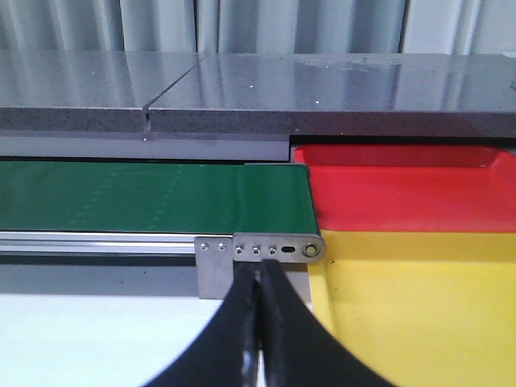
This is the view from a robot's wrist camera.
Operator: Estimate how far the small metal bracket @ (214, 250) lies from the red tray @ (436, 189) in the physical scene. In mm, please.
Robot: Looks like 365 mm.
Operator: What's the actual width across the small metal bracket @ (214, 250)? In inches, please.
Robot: 1.2 in or so.
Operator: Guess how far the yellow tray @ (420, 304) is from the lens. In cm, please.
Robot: 35.8 cm or so.
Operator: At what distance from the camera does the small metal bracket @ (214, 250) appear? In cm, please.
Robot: About 34.6 cm.
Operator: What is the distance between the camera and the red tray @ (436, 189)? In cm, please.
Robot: Approximately 56.1 cm.
